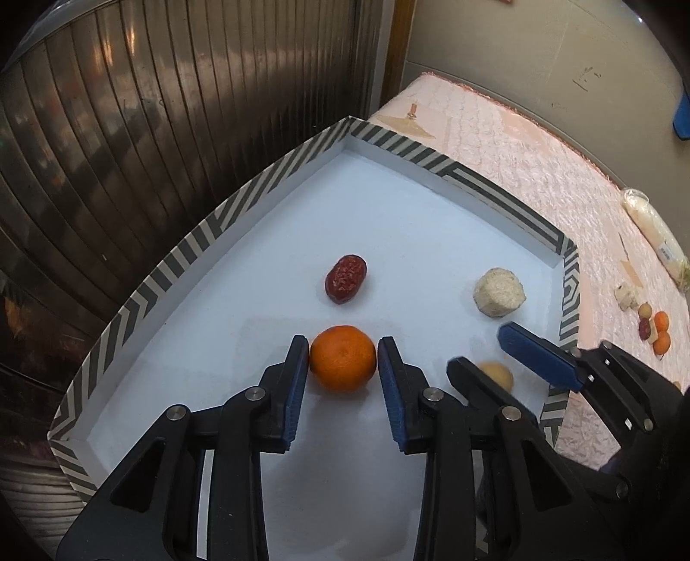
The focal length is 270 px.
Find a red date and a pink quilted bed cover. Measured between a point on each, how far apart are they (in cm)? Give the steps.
Red date: at (345, 278), depth ~ 14.3 cm
Pink quilted bed cover: at (539, 143), depth ~ 32.4 cm
Gap in the image plane ~ 42.6 cm
Depth gap = 32.4 - 14.3 = 18.1 cm
Total distance = sqrt(gap in the image plane**2 + depth gap**2) = sqrt(42.6**2 + 18.1**2) = 46.3 cm
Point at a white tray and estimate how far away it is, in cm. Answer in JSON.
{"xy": [263, 190], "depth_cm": 16.2}
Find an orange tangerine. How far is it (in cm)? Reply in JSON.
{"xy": [343, 364], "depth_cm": 10.8}
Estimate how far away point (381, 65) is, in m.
0.48
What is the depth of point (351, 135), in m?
0.21
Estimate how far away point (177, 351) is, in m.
0.13
